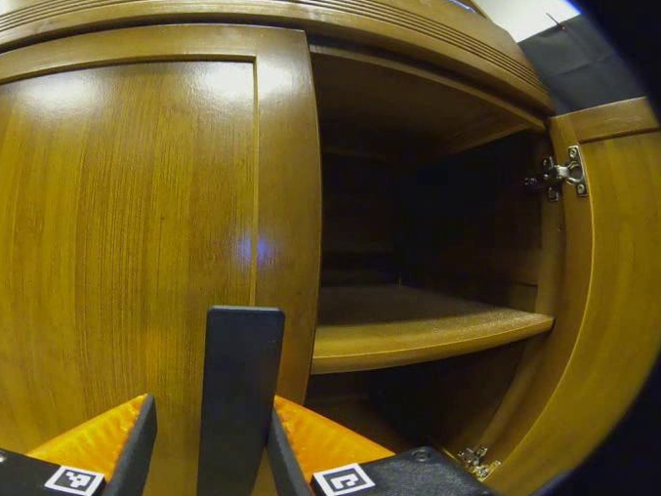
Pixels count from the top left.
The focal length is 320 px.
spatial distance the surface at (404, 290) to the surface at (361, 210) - 18 centimeters
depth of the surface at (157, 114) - 13 centimeters
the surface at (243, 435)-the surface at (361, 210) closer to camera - The surface at (243, 435)
